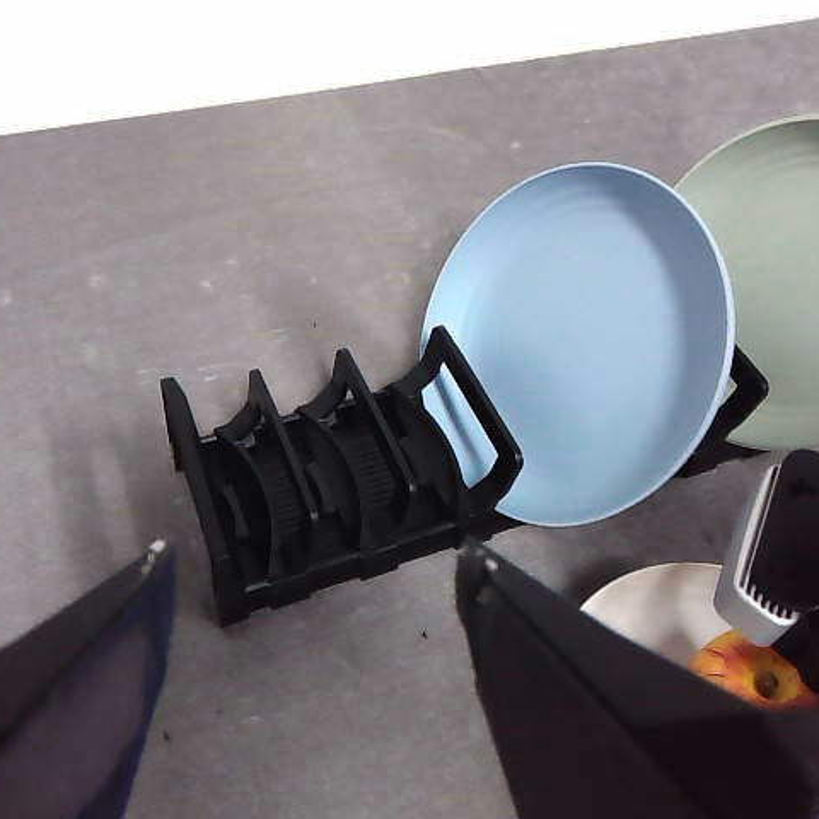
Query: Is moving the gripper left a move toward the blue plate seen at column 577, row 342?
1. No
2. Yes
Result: 1
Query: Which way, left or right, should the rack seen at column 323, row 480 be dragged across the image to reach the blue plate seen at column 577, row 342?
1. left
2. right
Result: 2
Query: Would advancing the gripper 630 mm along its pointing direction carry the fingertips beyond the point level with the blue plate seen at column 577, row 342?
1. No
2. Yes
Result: 2
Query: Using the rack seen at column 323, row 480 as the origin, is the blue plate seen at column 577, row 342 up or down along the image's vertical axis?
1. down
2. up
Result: 2
